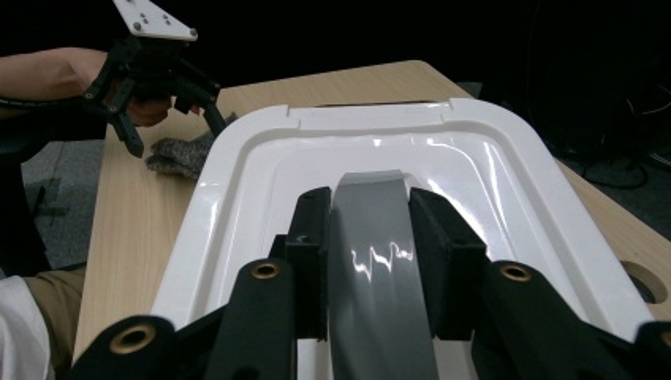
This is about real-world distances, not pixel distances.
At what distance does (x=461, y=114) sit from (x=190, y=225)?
5.86 inches

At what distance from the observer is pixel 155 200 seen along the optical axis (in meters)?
0.42

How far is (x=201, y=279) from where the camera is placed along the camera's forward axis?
0.358 ft

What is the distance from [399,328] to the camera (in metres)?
0.07

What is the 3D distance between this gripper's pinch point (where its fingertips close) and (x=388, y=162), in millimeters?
71

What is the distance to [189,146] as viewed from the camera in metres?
0.41

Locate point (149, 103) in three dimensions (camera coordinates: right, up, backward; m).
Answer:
(-0.213, 0.099, -0.392)

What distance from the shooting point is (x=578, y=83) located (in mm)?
1430

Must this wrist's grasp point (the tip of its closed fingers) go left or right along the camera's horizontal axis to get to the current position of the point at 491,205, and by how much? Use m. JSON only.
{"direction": "right", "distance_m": 0.065}

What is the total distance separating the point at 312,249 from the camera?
2.78 inches

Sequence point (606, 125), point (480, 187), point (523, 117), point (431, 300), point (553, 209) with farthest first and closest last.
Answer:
point (523, 117) → point (606, 125) → point (480, 187) → point (553, 209) → point (431, 300)

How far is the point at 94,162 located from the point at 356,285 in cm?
178.3

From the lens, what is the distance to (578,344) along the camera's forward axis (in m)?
0.05

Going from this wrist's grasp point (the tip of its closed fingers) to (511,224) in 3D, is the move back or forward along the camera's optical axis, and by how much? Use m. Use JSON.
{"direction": "forward", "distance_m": 0.038}

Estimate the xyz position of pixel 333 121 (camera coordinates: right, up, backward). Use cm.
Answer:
(-0.1, 3.8, -19.1)

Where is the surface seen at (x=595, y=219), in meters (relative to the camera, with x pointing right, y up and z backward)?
(0.313, -0.035, -0.410)

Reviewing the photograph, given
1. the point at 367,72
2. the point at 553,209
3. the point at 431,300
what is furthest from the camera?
the point at 367,72

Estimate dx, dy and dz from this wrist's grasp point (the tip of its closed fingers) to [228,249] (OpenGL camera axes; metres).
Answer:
(-0.050, -0.017, -0.022)

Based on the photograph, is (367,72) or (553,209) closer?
(553,209)

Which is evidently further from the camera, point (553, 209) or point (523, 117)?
point (523, 117)

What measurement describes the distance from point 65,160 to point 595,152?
237.1cm

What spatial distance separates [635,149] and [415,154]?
1930 millimetres

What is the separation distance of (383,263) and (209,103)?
37.2 centimetres

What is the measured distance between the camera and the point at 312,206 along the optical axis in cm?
8.8

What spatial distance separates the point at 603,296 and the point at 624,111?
183.3cm

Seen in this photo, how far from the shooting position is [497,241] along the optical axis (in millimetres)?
144

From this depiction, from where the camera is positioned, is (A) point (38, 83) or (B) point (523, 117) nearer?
(A) point (38, 83)
